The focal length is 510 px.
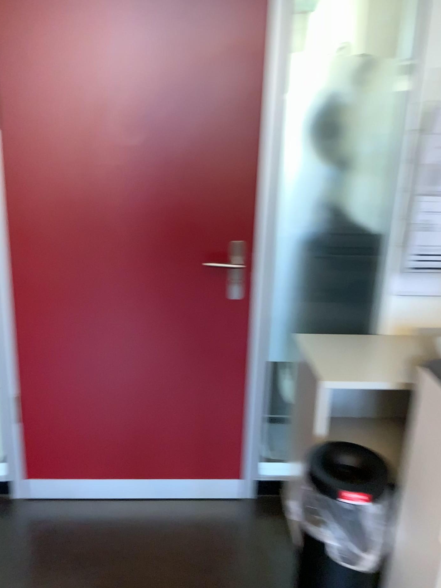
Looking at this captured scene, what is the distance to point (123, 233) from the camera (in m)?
1.87

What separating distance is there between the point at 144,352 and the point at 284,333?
557mm

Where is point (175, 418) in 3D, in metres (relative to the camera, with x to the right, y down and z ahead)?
(-0.19, 0.51, 2.10)

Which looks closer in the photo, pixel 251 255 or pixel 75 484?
pixel 251 255

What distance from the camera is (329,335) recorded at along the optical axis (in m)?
1.90

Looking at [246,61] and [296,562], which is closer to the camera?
[246,61]

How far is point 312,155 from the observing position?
1.89 m

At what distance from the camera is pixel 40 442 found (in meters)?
2.13

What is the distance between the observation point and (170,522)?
80.7 inches

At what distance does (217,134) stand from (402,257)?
850mm

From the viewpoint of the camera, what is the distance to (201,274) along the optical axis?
1923mm

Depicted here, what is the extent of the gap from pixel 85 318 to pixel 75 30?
1018 mm

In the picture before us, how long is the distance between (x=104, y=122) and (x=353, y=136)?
91 centimetres

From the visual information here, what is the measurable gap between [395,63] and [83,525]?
6.97ft

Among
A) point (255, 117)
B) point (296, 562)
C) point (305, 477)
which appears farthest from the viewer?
point (296, 562)

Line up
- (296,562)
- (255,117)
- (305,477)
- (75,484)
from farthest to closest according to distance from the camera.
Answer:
(75,484), (296,562), (255,117), (305,477)

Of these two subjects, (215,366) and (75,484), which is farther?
(75,484)

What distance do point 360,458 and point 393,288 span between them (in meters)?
0.70

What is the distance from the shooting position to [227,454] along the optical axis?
7.09 ft

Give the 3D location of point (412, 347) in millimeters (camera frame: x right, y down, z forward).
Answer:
(685, 191, 1816)

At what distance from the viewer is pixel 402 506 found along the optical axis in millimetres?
1396

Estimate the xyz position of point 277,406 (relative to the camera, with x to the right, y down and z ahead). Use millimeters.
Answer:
(237, 471, 2127)

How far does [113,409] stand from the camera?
6.85 ft
